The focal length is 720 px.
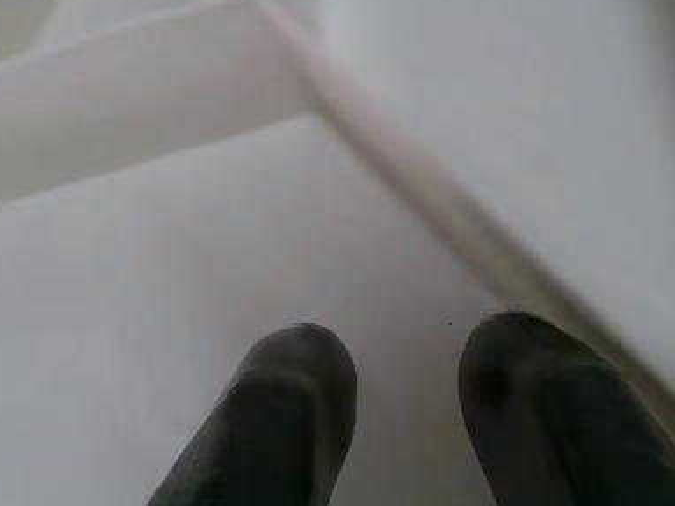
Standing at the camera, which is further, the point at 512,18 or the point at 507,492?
the point at 512,18

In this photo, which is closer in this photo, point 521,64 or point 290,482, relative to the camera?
point 290,482

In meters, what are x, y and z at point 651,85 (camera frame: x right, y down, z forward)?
(0.054, -0.029, 0.124)

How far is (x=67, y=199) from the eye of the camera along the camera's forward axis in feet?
0.49

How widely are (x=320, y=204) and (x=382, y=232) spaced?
1.3cm

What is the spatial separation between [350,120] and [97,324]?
0.06 metres

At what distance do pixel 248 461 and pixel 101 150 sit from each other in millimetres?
102

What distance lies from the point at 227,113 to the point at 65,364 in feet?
0.19

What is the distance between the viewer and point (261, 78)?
0.14 m

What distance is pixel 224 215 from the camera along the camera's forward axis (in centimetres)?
13.9

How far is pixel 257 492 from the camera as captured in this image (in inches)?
2.46

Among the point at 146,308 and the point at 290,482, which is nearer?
the point at 290,482

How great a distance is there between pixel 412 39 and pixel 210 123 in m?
0.04

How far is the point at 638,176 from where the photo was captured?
0.383ft

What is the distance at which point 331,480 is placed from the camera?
7.9 cm

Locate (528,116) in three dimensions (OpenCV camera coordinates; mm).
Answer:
(33, -24, 126)

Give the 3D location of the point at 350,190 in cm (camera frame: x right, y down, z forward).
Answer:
(0.2, -1.1, 12.9)

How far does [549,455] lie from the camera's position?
6.6 cm

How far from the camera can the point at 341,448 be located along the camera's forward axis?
86 mm

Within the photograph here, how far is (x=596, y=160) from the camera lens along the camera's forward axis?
0.12 metres

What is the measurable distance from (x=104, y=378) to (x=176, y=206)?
0.118ft
